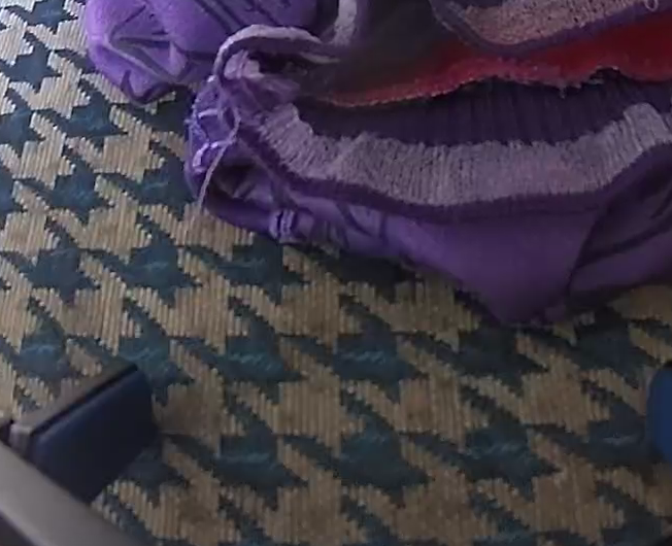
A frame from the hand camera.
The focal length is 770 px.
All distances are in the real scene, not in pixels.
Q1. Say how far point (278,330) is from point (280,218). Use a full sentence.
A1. The actual distance between point (278,330) and point (280,218) is close to 2 cm.

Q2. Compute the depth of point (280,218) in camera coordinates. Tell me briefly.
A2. The depth at point (280,218) is 12 cm.

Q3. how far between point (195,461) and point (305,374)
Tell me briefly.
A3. As the crow flies, point (195,461) to point (305,374) is 2 cm.

